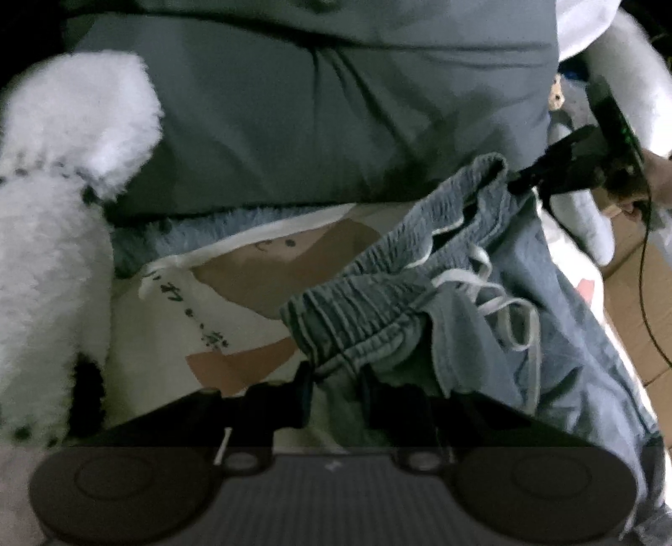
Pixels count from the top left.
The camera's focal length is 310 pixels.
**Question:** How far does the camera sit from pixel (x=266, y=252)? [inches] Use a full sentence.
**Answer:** From the lens, pixel (x=266, y=252) is about 11.4in away.

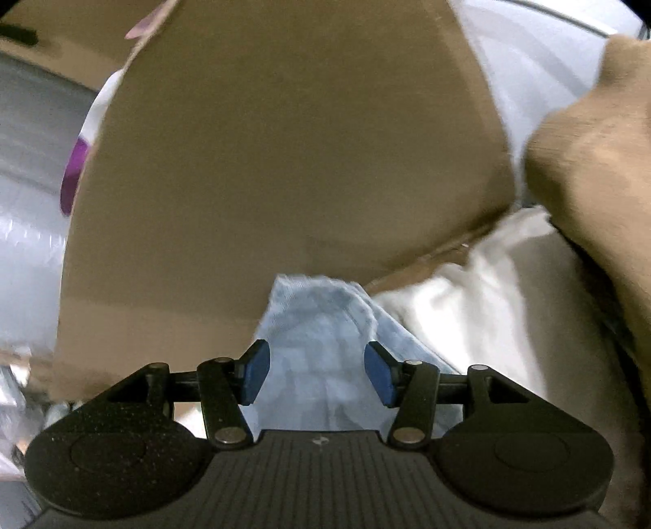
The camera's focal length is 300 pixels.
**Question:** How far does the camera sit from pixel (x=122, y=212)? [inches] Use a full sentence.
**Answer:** From the lens, pixel (x=122, y=212) is about 4.5in away.

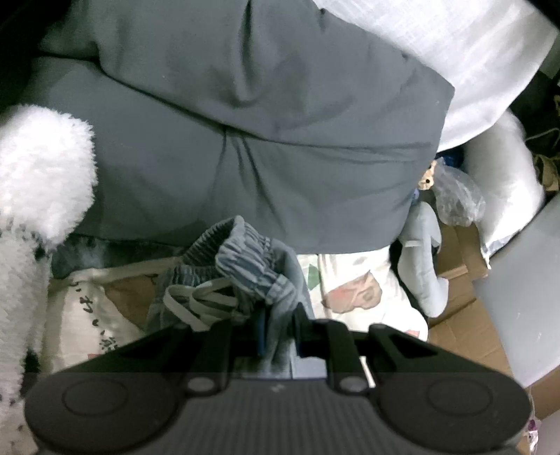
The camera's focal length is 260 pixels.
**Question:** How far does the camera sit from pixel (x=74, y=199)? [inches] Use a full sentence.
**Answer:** From the lens, pixel (x=74, y=199) is about 6.0in away.

